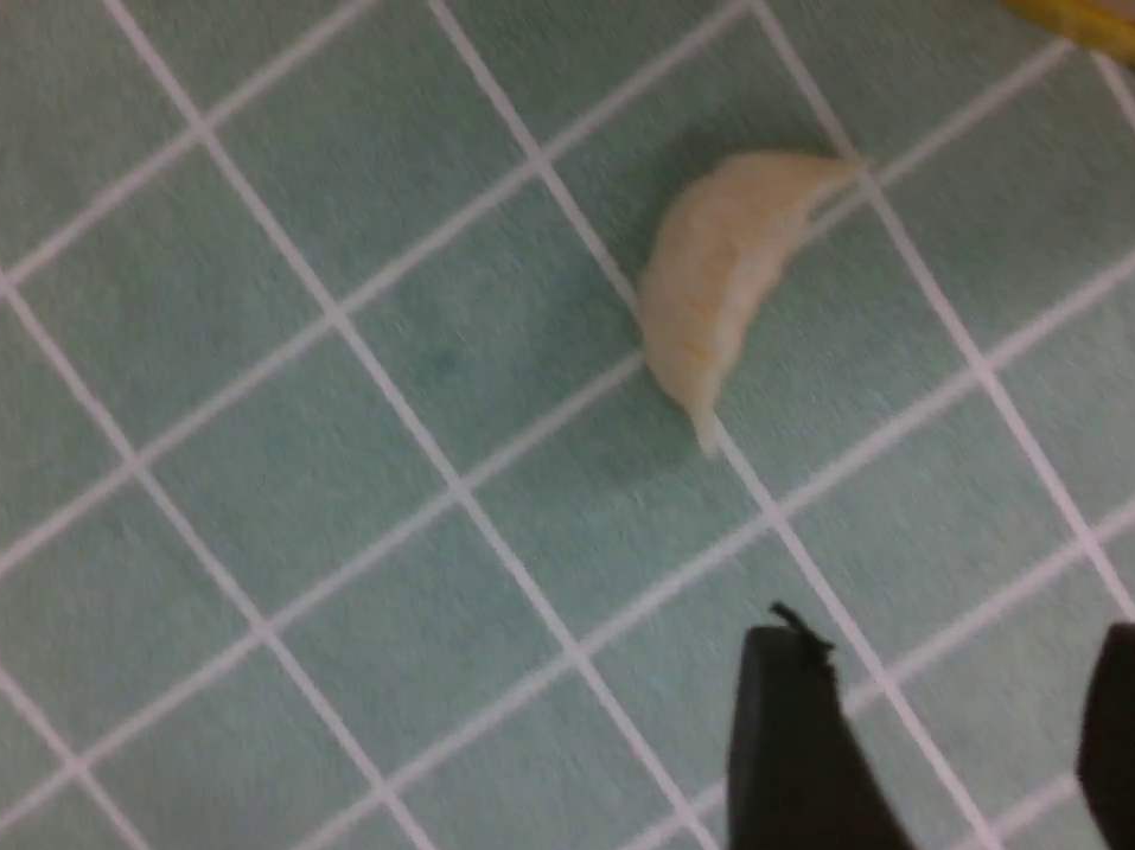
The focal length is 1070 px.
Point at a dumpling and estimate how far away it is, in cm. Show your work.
Pixel: (740, 215)
Opposite edges: (662, 387), (784, 152)
Span in the image = √((784 - 662)² + (387 - 152)²) = 265 px
Physical span ≈ 4.8 cm
Depth = focal length × physical span / span in the image = 1070 × 4.8 / 265 = 19.4 cm
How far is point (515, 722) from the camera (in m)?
0.220
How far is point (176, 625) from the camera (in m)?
0.215
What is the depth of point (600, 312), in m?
0.207
